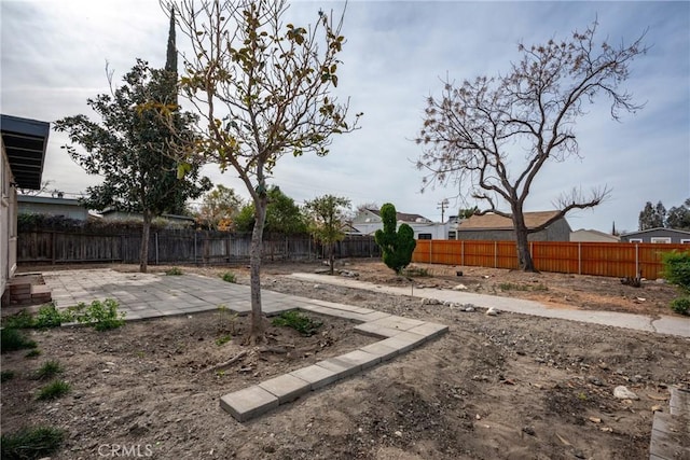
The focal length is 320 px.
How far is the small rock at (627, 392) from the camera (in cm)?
279.7
